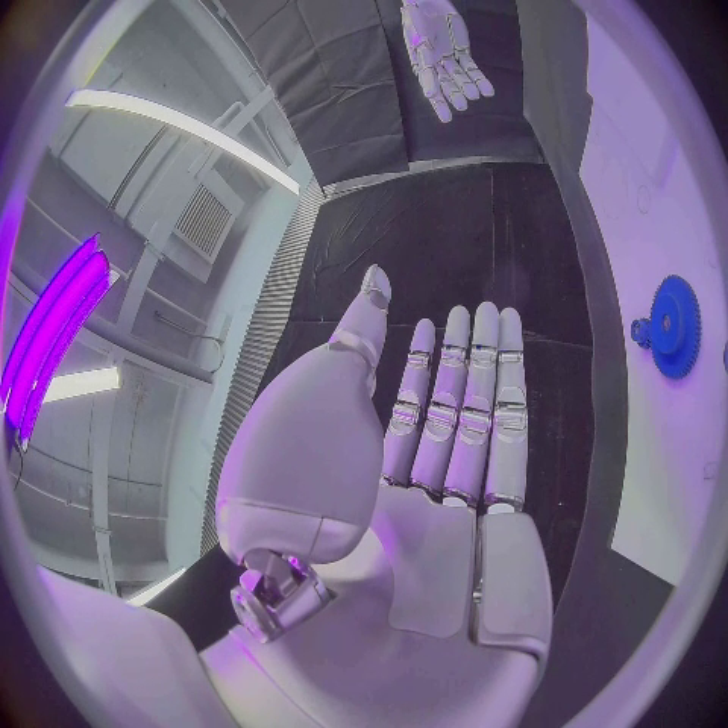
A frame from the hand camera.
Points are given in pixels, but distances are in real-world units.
distance from point <472, 238> to point <229, 304>? A rough figure will do. 1.9 m
Give me the range from the camera to point <254, 217>. A rough figure will do. 1.9 m
How far back from the lens is point <200, 448>? A rough figure will do. 1.4 m
nearer the camera? point <229, 304> or point <313, 317> Point <313, 317>
Tell me which of point <458, 178> and point <202, 298> sits nearer to the lens. Point <458, 178>
